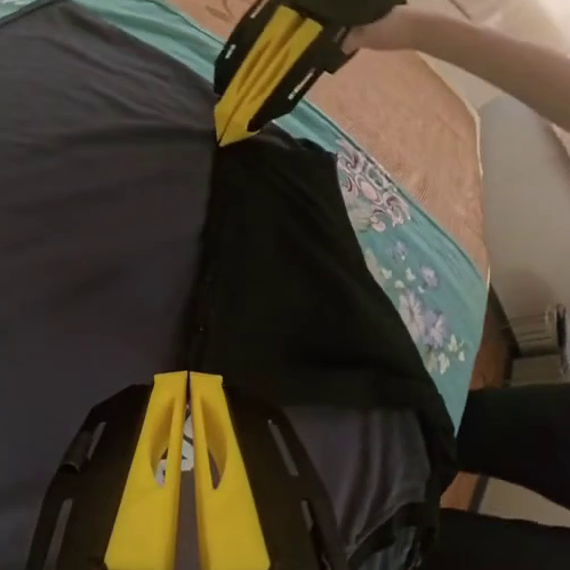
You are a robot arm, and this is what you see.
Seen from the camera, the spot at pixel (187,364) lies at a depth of 25.1 cm.
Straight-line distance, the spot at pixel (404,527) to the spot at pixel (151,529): 39.4 cm.
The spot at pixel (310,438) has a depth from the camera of 28.7 cm.
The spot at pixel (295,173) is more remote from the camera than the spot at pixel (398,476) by 7.8 cm.
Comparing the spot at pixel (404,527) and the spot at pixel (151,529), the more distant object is the spot at pixel (404,527).
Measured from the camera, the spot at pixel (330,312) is 33.6 cm away.
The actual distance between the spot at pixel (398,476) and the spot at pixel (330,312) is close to 20.7 cm.
